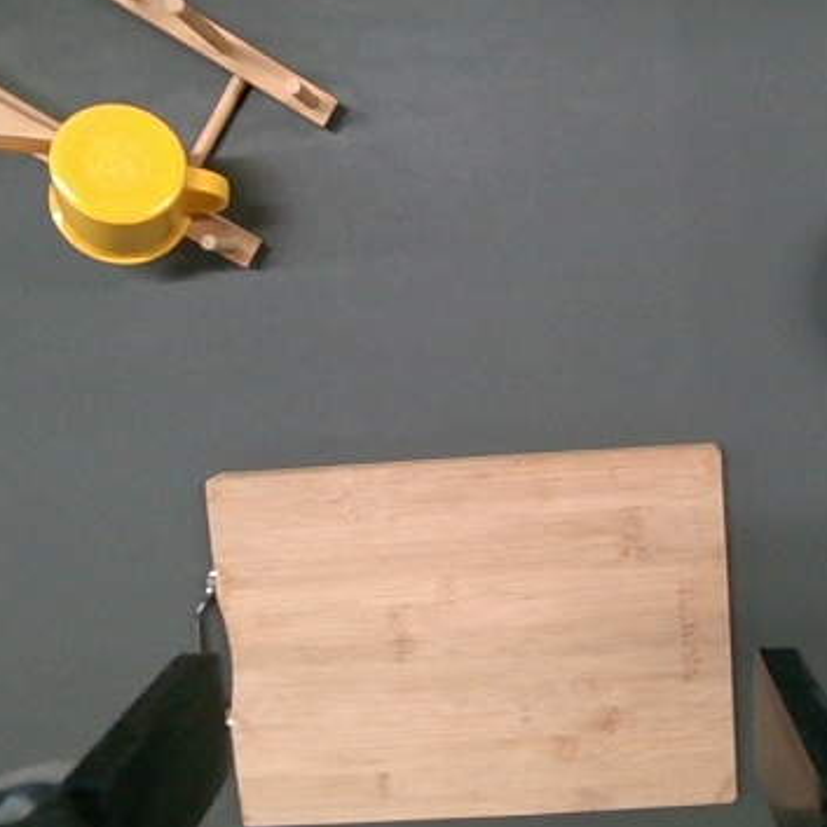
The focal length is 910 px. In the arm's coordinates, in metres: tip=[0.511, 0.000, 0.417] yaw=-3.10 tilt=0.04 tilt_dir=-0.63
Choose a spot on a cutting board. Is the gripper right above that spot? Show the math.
Cutting board: pixel (467, 636)
Going straight down, the gripper lands at: (555, 419)
Error right in the image: about -0.060 m
Error up in the image: about -0.140 m
Image right, in the arm's axes = (cos(yaw), sin(yaw)) = (cos(-3.10), sin(-3.10)) = (-0.999, -0.042)
Image up, in the arm's axes = (-sin(yaw), cos(yaw)) = (0.042, -0.999)
Move = error right * image right + error up * image up = -0.060 * (-0.999, -0.042) + (-0.140) * (0.042, -0.999) = (0.054, 0.142) m
New position = tip + move = (0.511, 0.000) + (0.054, 0.142) = (0.565, 0.142) m
Length of the move = sqrt(0.054^2 + 0.142^2) = 0.152 m
Lined up (within 0.02 m)? 0.152 >= 0.02, so no
